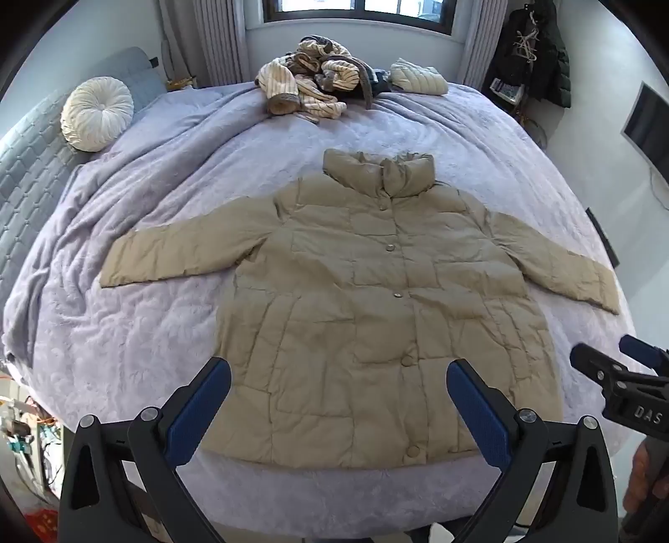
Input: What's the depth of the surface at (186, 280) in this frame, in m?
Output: 0.425
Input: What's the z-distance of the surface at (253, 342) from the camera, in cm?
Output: 33.7
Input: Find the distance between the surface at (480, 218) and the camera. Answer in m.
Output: 0.477
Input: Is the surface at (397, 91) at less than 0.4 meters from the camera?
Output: No
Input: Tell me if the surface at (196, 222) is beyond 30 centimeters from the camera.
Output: Yes
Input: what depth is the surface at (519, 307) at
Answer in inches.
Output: 14.7
